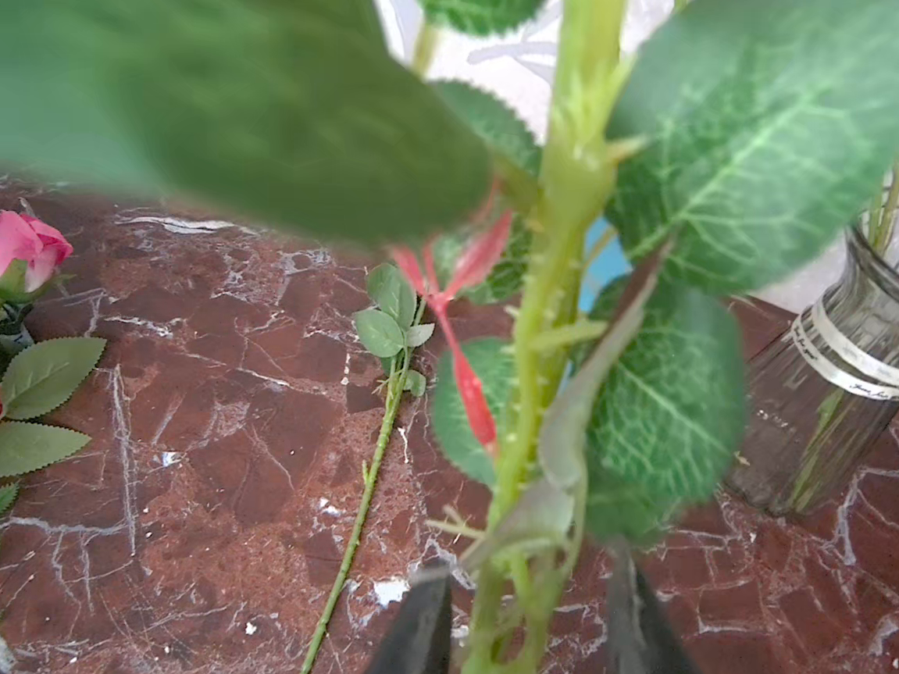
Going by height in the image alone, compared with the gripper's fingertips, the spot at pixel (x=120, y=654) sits lower.
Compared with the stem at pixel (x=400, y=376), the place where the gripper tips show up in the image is lower.
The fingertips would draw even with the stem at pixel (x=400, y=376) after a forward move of 10.9 inches.
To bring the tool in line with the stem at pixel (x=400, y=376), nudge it left.
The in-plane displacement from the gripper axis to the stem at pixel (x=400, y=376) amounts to 4.0 inches left and 6.3 inches down.
